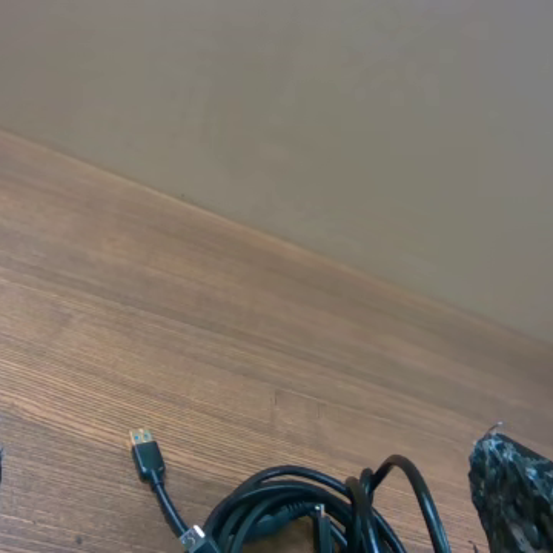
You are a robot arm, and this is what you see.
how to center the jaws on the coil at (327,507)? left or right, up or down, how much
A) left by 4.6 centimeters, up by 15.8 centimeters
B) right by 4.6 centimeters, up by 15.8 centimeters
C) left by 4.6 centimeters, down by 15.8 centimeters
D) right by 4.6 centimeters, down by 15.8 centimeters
D) right by 4.6 centimeters, down by 15.8 centimeters
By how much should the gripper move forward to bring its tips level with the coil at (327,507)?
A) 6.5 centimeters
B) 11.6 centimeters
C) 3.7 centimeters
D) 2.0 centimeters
B) 11.6 centimeters
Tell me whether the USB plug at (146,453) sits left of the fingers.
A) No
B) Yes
B) Yes
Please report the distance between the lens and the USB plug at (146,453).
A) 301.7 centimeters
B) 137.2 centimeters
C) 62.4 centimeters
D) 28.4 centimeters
D) 28.4 centimeters
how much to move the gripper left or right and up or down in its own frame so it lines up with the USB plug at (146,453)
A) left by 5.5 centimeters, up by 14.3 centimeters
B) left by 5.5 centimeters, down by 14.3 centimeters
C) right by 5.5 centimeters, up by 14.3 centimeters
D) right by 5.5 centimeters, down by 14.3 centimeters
B) left by 5.5 centimeters, down by 14.3 centimeters
